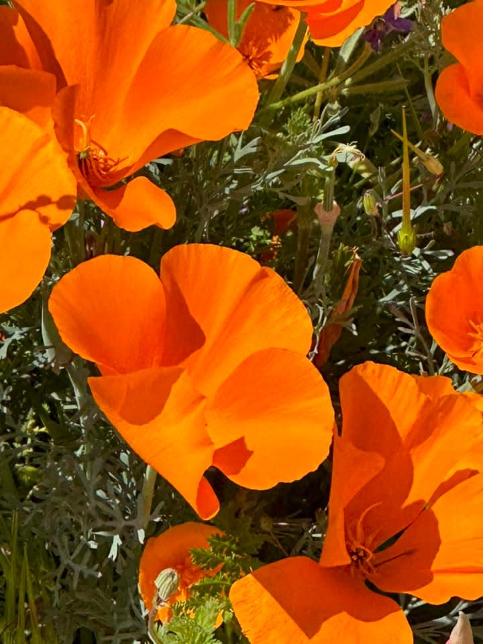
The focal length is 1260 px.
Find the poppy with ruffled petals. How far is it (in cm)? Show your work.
Position in the image: (200, 367)
Opposite edges: (82, 264), (317, 465)
Apparent size = √((317 − 82)² + (465 − 264)²) = 309 px
Actual size ≈ 6.1 cm
Distance = focal length × actual size / apparent size = 1260 × 6.1 / 309 = 24.9 cm
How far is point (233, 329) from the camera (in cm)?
26.0
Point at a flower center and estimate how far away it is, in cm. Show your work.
Position in the image: (95, 158)
Opposite edges: (76, 119), (108, 185)
Apparent size = √((108 − 76)² + (185 − 119)²) = 73 px
Actual size ≈ 1.6 cm
Distance = focal length × actual size / apparent size = 1260 × 1.6 / 73 = 27.6 cm
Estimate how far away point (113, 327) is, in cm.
24.6
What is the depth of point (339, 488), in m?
0.25
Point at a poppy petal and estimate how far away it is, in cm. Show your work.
Position in the image: (184, 92)
Opposite edges: (101, 139), (242, 60)
Apparent size = √((242 − 101)² + (139 − 60)²) = 162 px
Actual size ≈ 3.4 cm
Distance = focal length × actual size / apparent size = 1260 × 3.4 / 162 = 26.4 cm
